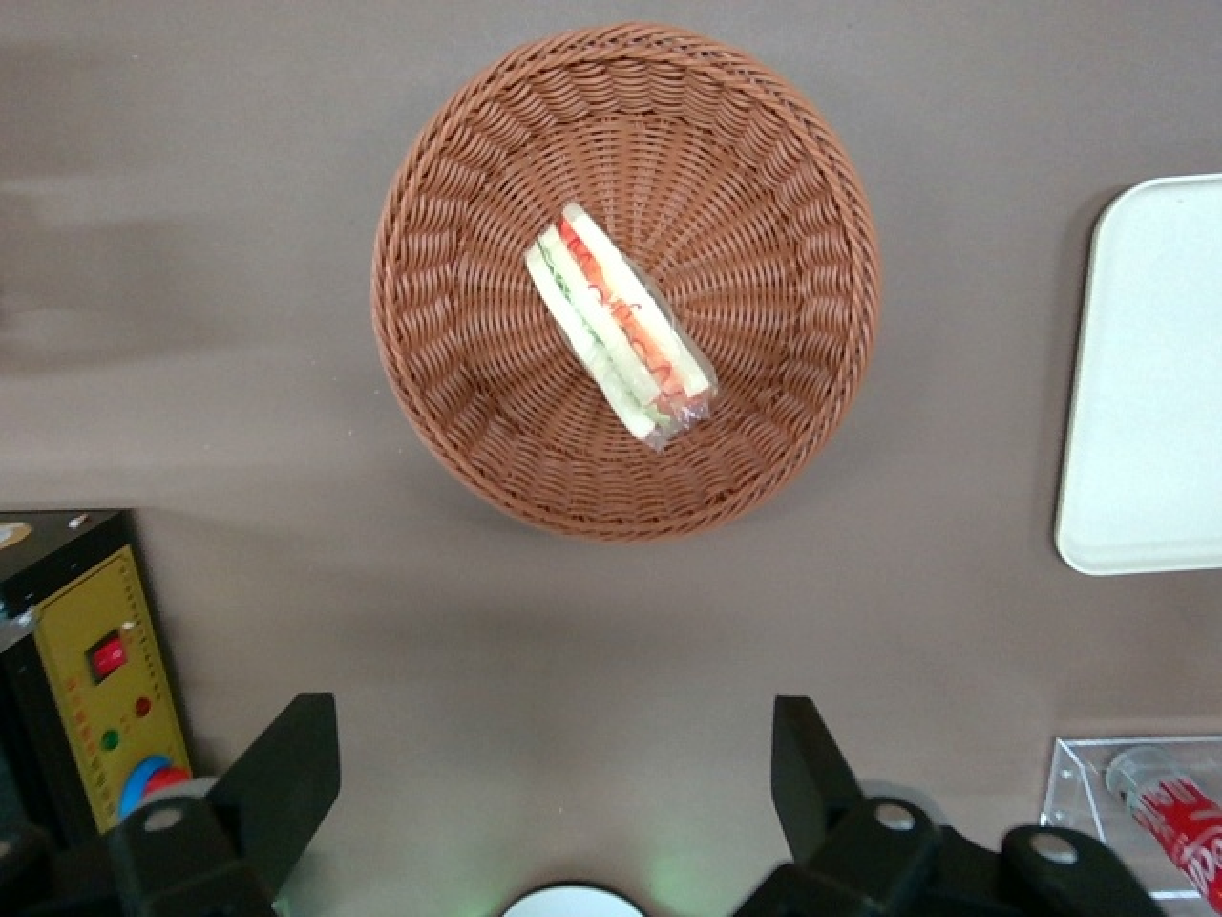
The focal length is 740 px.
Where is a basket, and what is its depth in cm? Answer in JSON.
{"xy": [707, 167], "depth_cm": 43.9}
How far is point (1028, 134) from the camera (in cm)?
44.3
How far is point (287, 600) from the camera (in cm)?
55.8
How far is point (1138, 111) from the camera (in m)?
0.438
